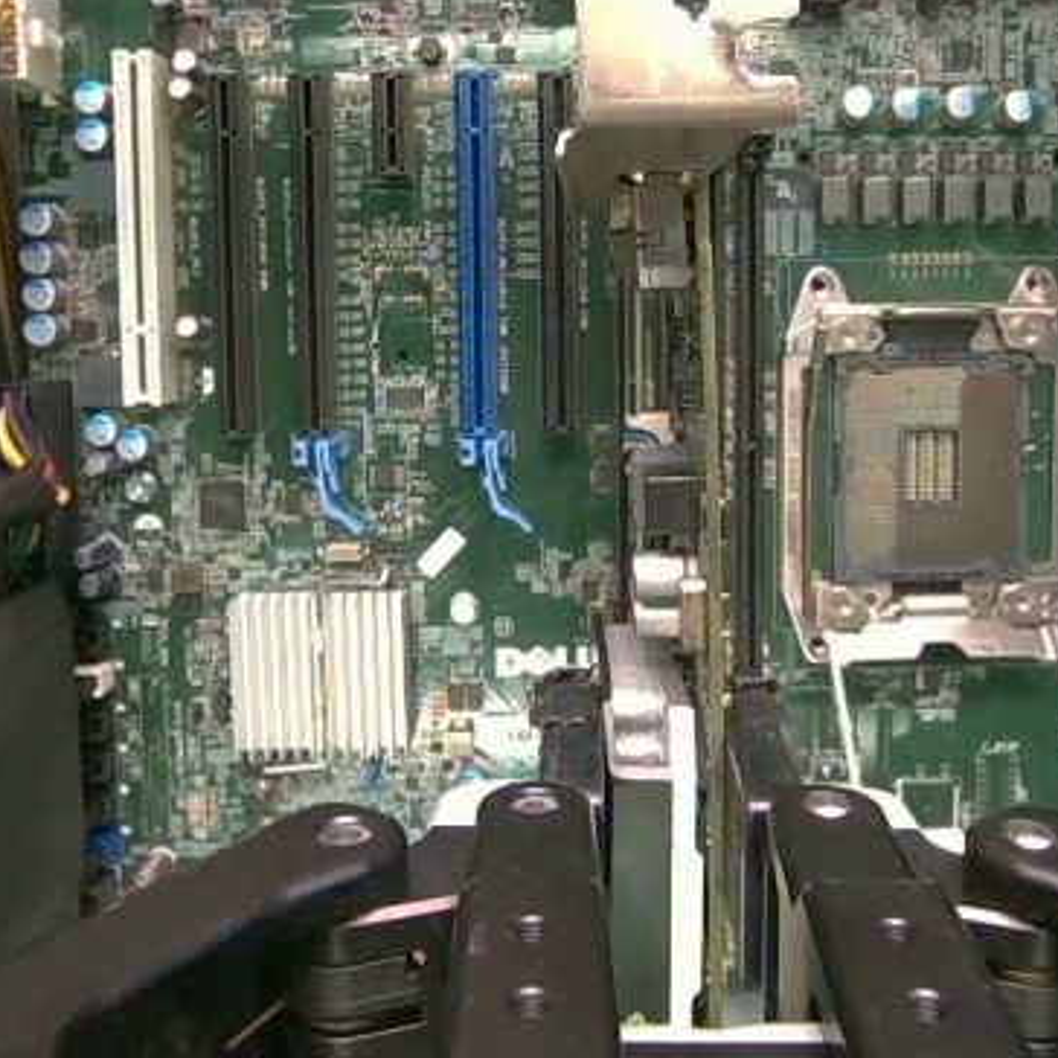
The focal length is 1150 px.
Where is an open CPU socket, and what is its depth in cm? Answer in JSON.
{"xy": [931, 431], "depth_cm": 29.5}
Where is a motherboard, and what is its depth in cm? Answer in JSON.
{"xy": [390, 507], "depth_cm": 29.3}
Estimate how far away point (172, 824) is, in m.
0.295
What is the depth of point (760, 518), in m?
0.295
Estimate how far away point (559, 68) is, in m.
0.288
